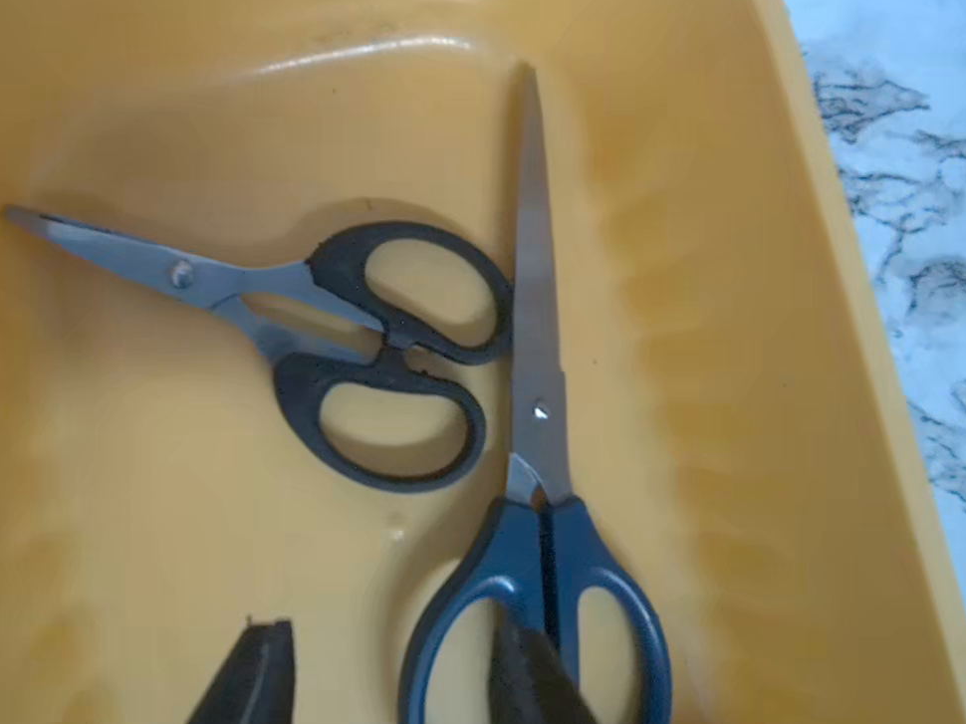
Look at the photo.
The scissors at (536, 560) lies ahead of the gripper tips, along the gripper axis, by 49mm.
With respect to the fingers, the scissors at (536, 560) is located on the right.
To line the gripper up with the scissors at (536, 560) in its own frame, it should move 34mm to the right and 36mm down.
